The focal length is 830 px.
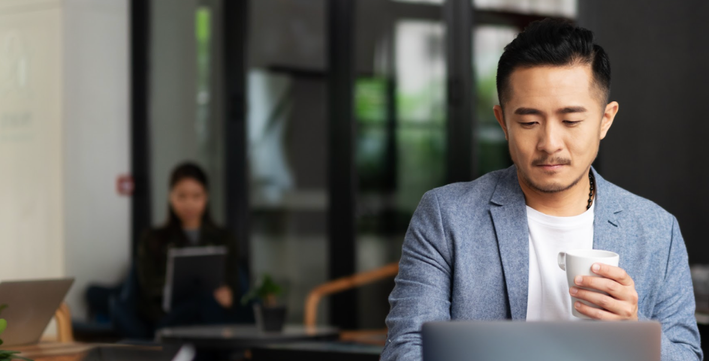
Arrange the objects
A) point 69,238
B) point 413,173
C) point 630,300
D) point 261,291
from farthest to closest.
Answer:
point 69,238
point 413,173
point 261,291
point 630,300

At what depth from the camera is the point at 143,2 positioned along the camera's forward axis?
21.6ft

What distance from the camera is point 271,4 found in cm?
577

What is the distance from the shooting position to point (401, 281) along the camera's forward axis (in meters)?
1.79

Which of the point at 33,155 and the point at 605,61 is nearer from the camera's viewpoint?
the point at 605,61

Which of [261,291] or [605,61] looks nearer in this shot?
[605,61]

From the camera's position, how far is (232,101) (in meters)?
5.89

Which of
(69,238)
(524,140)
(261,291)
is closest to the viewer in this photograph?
(524,140)

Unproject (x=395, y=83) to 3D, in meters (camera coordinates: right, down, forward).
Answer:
(0.26, -0.60, 5.11)

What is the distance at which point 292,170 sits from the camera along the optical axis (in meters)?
5.71

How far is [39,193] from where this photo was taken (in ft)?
20.1

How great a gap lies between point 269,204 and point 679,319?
4.27 m

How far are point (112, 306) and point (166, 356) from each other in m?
3.08

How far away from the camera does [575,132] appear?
68.0 inches

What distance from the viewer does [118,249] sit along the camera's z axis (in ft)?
21.1

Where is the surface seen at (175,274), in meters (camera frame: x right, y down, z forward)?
(-0.94, 0.49, 4.33)

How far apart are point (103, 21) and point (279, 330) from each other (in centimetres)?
349

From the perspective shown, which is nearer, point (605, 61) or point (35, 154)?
point (605, 61)

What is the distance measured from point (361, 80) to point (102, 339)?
2633 millimetres

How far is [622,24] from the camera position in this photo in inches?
167

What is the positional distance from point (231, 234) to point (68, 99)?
1888 millimetres

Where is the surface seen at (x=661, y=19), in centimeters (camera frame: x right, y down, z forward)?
(155, -81, 418)

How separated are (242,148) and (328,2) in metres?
1.26
